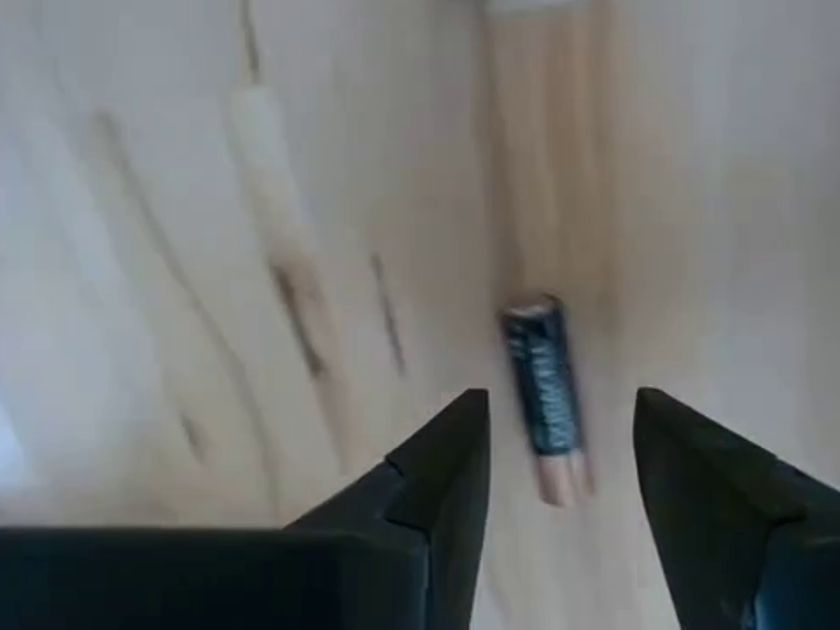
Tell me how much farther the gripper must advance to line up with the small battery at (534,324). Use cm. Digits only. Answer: 2
